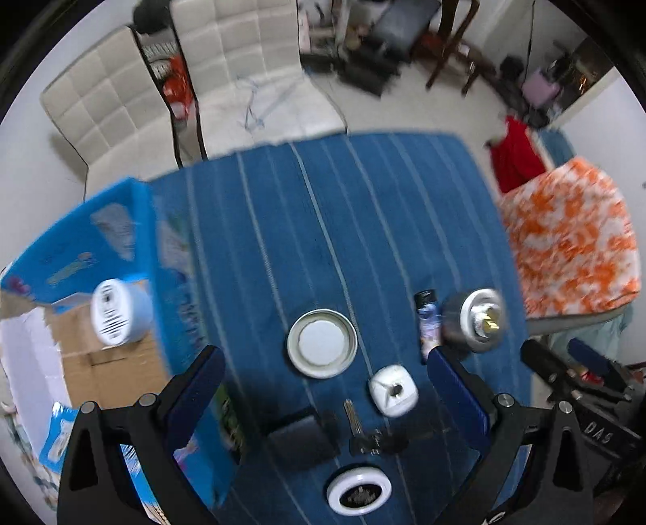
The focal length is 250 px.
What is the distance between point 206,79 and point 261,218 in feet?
2.399

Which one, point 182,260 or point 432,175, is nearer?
point 182,260

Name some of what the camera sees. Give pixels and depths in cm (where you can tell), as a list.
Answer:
- blue striped cloth (323, 226): 25.9 cm
- shallow metal tin (322, 343): 22.5 cm
- blue box (101, 242)

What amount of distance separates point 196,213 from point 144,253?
129mm

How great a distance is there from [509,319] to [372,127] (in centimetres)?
123.7

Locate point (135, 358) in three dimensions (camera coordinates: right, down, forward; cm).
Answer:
(-21.6, 9.6, 20.9)

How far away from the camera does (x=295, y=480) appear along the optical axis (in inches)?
8.28

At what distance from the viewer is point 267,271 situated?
245 mm

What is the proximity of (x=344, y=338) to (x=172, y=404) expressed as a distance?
182 mm

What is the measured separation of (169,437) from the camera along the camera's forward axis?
0.053 metres

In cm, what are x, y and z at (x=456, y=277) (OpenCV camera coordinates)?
(15.8, 0.4, 26.7)

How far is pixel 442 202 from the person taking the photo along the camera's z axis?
0.281 meters

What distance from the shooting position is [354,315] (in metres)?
0.248

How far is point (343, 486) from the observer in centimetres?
20.0

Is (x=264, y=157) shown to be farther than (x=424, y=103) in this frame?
No

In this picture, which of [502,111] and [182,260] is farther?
[502,111]

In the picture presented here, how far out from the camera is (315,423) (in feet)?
0.694

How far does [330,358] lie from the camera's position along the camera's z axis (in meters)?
0.222
